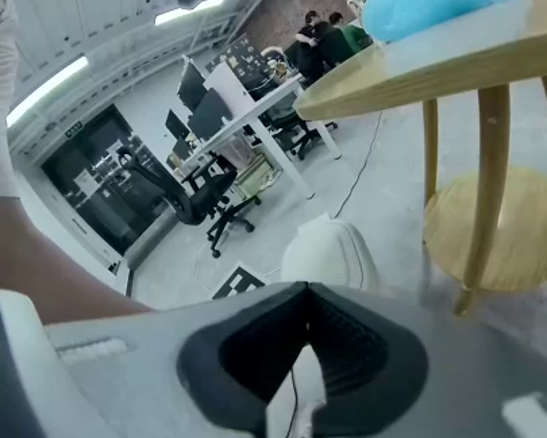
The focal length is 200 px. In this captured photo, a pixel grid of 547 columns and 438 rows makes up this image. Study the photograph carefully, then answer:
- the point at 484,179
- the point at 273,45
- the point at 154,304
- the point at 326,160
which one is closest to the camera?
the point at 484,179

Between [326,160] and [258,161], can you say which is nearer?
[326,160]

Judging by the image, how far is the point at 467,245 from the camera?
0.33 meters

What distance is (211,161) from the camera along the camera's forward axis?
148.9 cm

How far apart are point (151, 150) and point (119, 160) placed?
296.4 centimetres

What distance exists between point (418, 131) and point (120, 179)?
482.7 centimetres

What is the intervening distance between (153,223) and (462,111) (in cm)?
502.7

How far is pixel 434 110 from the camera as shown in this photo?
1.003 ft

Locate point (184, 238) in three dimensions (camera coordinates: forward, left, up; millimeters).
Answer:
(2827, 1243, -291)

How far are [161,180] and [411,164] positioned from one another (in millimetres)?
1694

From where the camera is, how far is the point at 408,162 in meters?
1.01

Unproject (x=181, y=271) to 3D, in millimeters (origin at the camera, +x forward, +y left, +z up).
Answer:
(2069, 943, -545)

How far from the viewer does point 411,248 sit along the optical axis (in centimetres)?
71.0

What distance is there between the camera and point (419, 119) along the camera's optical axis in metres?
1.22

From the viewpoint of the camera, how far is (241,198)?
2412 millimetres

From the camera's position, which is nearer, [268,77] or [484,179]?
[484,179]

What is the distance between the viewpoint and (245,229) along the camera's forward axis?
180.3 centimetres
